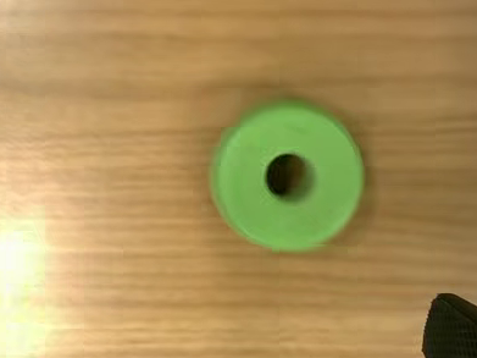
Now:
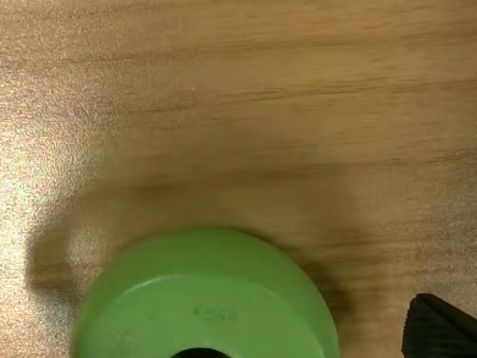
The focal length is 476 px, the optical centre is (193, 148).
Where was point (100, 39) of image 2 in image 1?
[241, 1]
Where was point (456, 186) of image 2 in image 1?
[427, 94]
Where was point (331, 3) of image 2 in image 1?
out of view
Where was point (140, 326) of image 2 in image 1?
[261, 138]
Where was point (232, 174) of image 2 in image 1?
[305, 79]
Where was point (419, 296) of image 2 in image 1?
on the gripper
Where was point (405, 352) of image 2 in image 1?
on the gripper
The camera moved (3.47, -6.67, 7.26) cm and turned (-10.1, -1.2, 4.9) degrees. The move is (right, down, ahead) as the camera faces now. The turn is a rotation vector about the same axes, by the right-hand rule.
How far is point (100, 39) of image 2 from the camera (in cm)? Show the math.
Match in image 1: (241, 1)
Lens distortion: small
Without the rotation = (241, 1) rotated by (10.1, 1.2, -4.9) degrees = (238, -102)
Parallax in y = -102 - 39 = -141 px
Pixels from centre = -102 - 148 = -250 px
Depth = (focal length × move down - pixels from centre × move ahead) / parallax = (476 × (-6.67) - (-250) × 7.26) / (-141) = (-3174.92 - (-1815)) / (-141) = -1359.92 / (-141) = 9.6 cm
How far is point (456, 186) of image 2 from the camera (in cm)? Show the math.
Match in image 1: (427, 94)
Lens distortion: small
Without the rotation = (427, 94) rotated by (10.1, 1.2, -4.9) degrees = (440, -16)
Parallax in y = -16 - 186 = -202 px
Pixels from centre = -16 - 148 = -164 px
Depth = (focal length × move down - pixels from centre × move ahead) / parallax = (476 × (-6.67) - (-164) × 7.26) / (-202) = (-3174.92 - (-1190.64)) / (-202) = -1984.28 / (-202) = 9.8 cm
